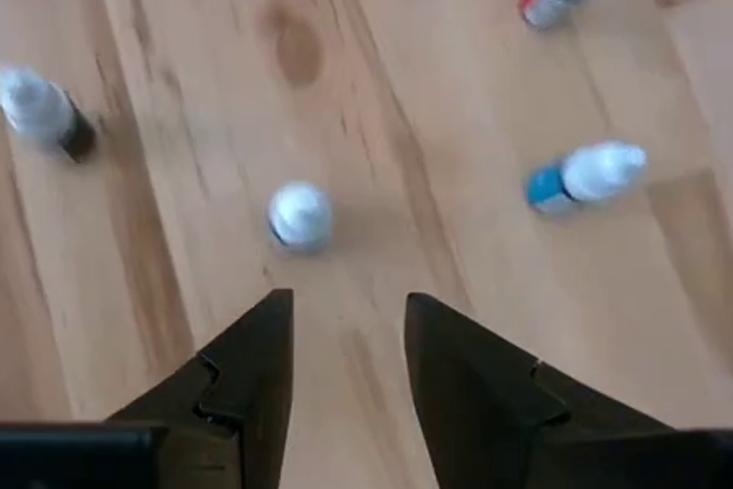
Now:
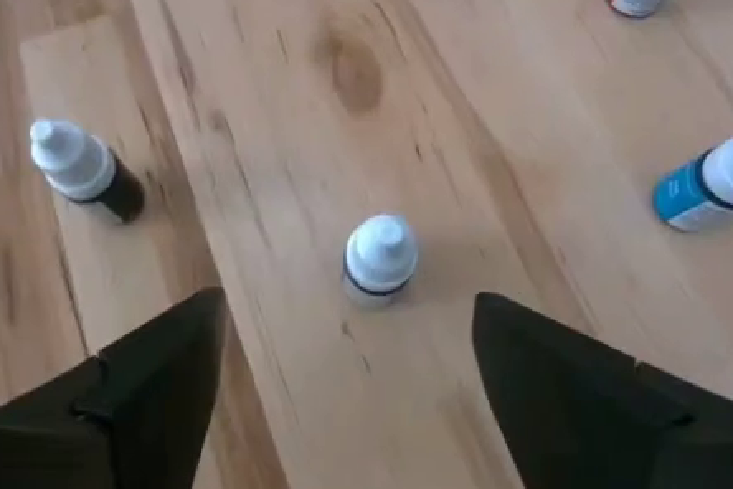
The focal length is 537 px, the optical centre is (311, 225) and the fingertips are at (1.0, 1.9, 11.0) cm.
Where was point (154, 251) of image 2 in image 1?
[102, 191]
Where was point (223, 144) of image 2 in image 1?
[172, 99]
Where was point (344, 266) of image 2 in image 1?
[268, 220]
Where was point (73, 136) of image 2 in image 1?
[39, 88]
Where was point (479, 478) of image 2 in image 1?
[363, 400]
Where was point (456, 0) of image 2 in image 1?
out of view
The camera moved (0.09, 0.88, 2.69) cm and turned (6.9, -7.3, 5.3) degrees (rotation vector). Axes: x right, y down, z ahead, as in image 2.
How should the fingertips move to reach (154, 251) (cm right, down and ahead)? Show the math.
Match in image 1: (102, 191)
Lens distortion: small
With the camera's turn undone = (102, 191) rotated by (-6.9, 7.3, -5.3) degrees = (178, 271)
Parallax in x = 178 − 154 = 24 px
Pixels from centre = 178 − 311 = -133 px
Depth = (focal length × move right − pixels from centre × move ahead) / parallax = (537 × 0.09 − (-133) × 2.69) / 24 = (48.33 − (-357.77)) / 24 = 406.1 / 24 = 16.9 cm
Right of the camera = (x − centre x) × depth / focal length = (154 − 311) × 16.9 / 537 = -4.9 cm
Down from the camera = (y − centre y) × depth / focal length = (251 − 225) × 16.9 / 537 = 0.8 cm
From the fingertips = (right, down, depth) − fingertips = (-4.9, 0.8, 16.9) − (1.0, 1.9, 11.0) = (-5.9, -1.1, 5.9) cm
If I closed now, would that point be between the fingertips? no
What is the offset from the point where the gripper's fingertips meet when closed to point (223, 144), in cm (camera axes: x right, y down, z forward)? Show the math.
Match in image 1: (172, 99)
Lens distortion: small
With the camera's turn undone = (172, 99) rotated by (-6.9, 7.3, -5.3) degrees = (237, 178)
Parallax in y = 178 − 144 = 34 px
Pixels from centre = 178 − 225 = -47 px
Depth = (focal length × move down − pixels from centre × move ahead) / parallax = (537 × 0.88 − (-47) × 2.69) / 34 = (472.56 − (-126.43)) / 34 = 598.99 / 34 = 17.6 cm
Right of the camera = (x − centre x) × depth / focal length = (223 − 311) × 17.6 / 537 = -2.9 cm
Down from the camera = (y − centre y) × depth / focal length = (144 − 225) × 17.6 / 537 = -2.7 cm
From the fingertips = (right, down, depth) − fingertips = (-2.9, -2.7, 17.6) − (1.0, 1.9, 11.0) = (-3.9, -4.6, 6.6) cm
If I closed now, would that point be between the fingertips? no
